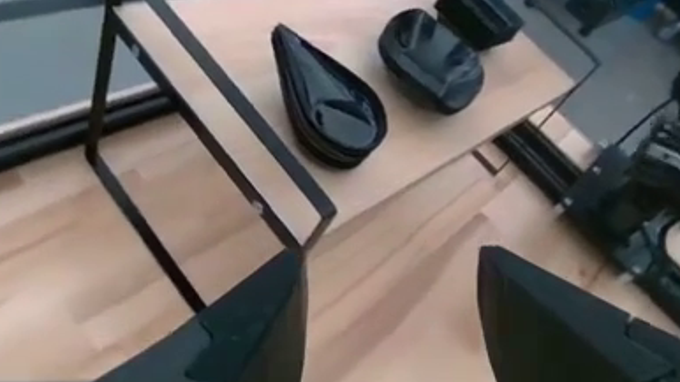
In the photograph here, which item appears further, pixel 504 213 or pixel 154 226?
pixel 504 213

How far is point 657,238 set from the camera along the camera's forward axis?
0.658m

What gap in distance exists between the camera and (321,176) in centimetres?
34.4

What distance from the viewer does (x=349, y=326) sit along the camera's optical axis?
469mm

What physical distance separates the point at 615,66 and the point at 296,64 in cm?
345.3

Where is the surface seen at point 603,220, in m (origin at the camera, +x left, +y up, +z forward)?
(-0.309, -0.035, 0.665)

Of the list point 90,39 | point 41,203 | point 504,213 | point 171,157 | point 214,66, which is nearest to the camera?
point 214,66

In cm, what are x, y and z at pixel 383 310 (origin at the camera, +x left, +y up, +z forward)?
(-3.7, -10.3, 49.2)

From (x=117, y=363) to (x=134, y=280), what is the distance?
61 mm

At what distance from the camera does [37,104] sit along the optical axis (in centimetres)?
143.4

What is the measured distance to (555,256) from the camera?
2.090ft

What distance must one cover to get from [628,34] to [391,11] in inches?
149.38

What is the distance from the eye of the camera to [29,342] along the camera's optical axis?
0.360 m

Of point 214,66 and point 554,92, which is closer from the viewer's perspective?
point 214,66

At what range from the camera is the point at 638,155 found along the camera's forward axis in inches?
18.76

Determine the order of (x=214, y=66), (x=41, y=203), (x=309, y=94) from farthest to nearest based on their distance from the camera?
(x=41, y=203) > (x=309, y=94) > (x=214, y=66)

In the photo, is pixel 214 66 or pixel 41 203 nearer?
pixel 214 66

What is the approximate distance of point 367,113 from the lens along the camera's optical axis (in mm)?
343

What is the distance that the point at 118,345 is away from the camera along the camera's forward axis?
1.255ft

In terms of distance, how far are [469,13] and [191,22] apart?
0.802ft

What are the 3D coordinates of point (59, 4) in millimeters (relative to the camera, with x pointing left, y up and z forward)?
(827, 550, 1663)

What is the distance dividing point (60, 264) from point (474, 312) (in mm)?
355

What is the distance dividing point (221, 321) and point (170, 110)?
0.467m
